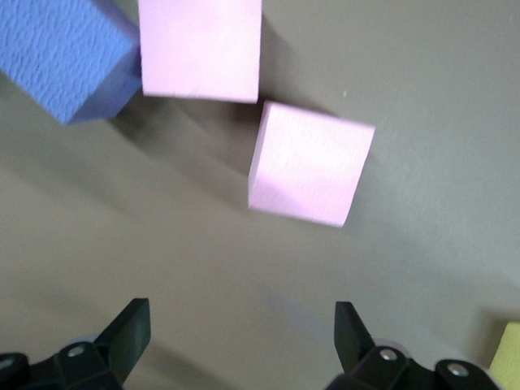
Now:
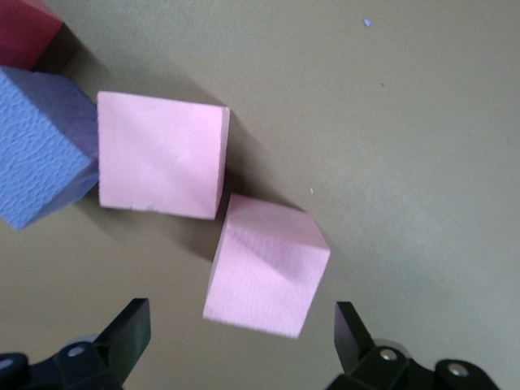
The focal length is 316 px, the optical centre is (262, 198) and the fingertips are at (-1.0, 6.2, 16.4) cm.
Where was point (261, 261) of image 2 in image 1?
[304, 144]
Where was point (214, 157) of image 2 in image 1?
[255, 33]
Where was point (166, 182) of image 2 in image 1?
[207, 63]
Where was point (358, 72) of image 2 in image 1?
out of view
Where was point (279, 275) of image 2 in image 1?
[323, 158]
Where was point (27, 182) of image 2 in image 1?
[71, 71]
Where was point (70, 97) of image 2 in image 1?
out of view
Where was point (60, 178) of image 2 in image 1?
[103, 64]
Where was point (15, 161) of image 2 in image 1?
[59, 48]
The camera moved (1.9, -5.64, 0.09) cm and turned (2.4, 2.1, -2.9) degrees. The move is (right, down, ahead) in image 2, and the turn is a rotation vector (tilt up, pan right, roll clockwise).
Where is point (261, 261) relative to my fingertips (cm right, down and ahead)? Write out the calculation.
Match in image 1: (304, 144)
Lens distortion: small
With the camera's turn undone = (304, 144) rotated by (-2.4, -2.1, 2.9) degrees = (294, 160)
Shift in y = 160 - 261 = -101 px
Pixels from centre = 160 - 198 = -38 px
Depth = (focal length × move down - pixels from centre × move ahead) / shift = (316 × (-5.64) - (-38) × 0.09) / (-101) = (-1782.24 - (-3.42)) / (-101) = -1778.82 / (-101) = 17.6 cm
Right of the camera = (x - centre x) × depth / focal length = (261 - 262) × 17.6 / 316 = -0.1 cm
Down from the camera = (y - centre y) × depth / focal length = (261 - 198) × 17.6 / 316 = 3.5 cm
Offset = (right, down, depth) - fingertips = (-0.1, 3.5, 17.6) - (-1.0, 6.2, 16.4) = (0.9, -2.7, 1.2) cm
Between the fingers? no
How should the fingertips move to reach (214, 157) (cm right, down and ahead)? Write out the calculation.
Match in image 1: (255, 33)
Lens distortion: small
With the camera's turn undone = (255, 33) rotated by (-2.4, -2.1, 2.9) degrees = (252, 49)
Shift in y = 49 - 157 = -108 px
Pixels from centre = 49 - 198 = -149 px
Depth = (focal length × move down - pixels from centre × move ahead) / shift = (316 × (-5.64) - (-149) × 0.09) / (-108) = (-1782.24 - (-13.41)) / (-108) = -1768.83 / (-108) = 16.4 cm
Right of the camera = (x - centre x) × depth / focal length = (214 - 262) × 16.4 / 316 = -2.5 cm
Down from the camera = (y - centre y) × depth / focal length = (157 - 198) × 16.4 / 316 = -2.1 cm
Offset = (right, down, depth) - fingertips = (-2.5, -2.1, 16.4) - (-1.0, 6.2, 16.4) = (-1.5, -8.3, 0.0) cm
Between the fingers? no
